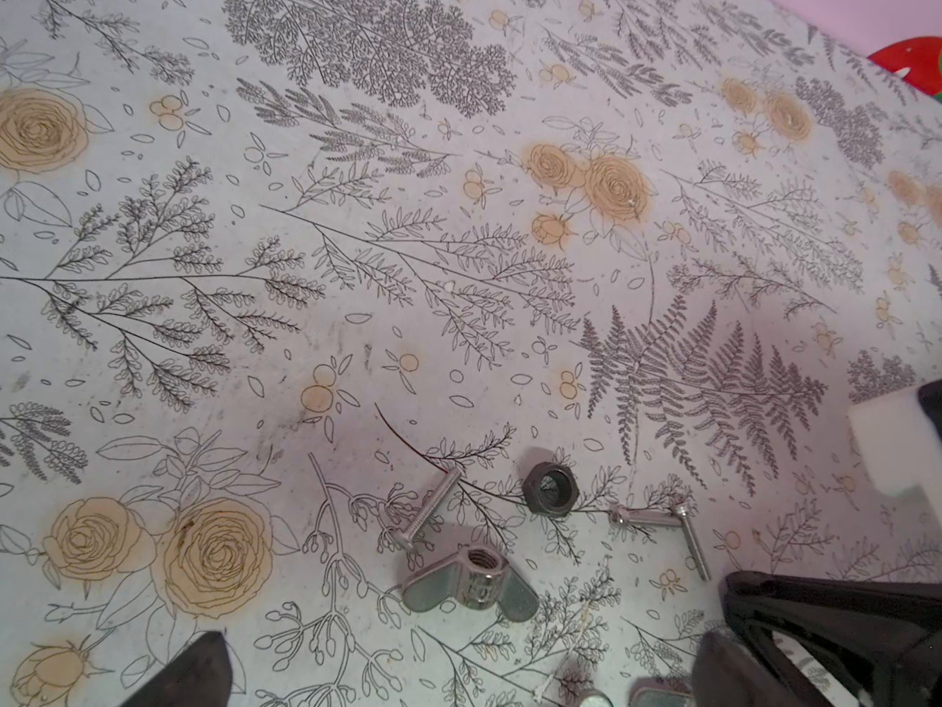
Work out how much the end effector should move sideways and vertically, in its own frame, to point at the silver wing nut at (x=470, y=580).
Right: 0.001 m / down: 0.054 m.

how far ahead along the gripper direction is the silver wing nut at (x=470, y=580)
0.065 m.

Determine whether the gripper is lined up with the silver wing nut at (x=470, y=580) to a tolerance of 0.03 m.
No.

